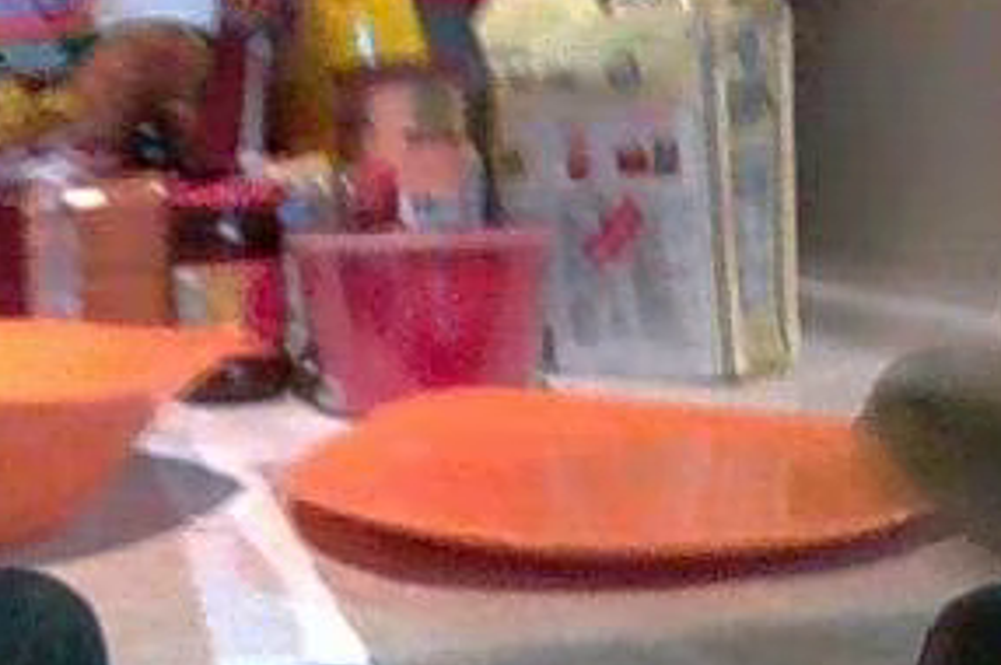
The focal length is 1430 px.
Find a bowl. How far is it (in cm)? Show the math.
Pixel: (418, 306)
Endpoints: (311, 322), (541, 317)
Span in pixels = √((541 - 311)² + (322 - 317)²) = 230 px
True span ≈ 10.2 cm
Distance from the camera = focal length · true span / span in pixels = 1430 · 10.2 / 230 = 63.4 cm
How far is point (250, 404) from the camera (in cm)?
68.8
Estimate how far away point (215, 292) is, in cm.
67.6
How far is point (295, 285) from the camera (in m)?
0.683
